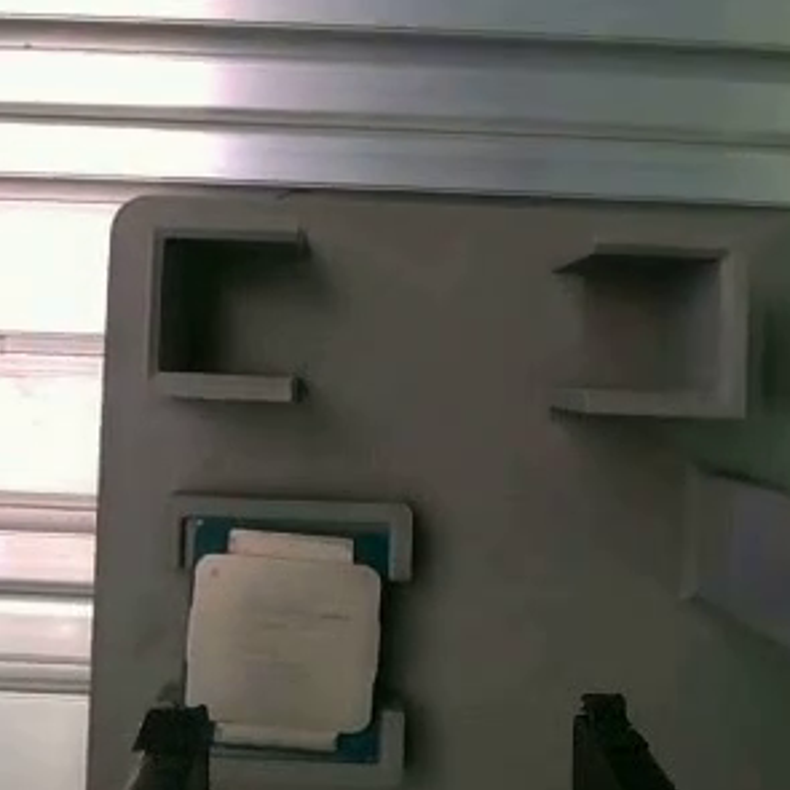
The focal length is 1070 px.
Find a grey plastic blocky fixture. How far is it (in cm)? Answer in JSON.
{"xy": [662, 303], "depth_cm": 25.5}
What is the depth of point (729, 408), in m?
0.218
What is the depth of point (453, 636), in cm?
25.6
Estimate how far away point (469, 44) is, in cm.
26.8
